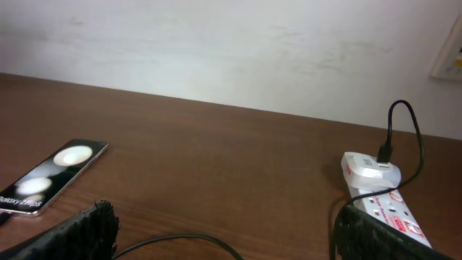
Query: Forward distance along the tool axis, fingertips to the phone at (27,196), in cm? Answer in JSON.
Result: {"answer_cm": 17.1}
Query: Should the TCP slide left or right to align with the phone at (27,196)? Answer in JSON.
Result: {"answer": "left"}
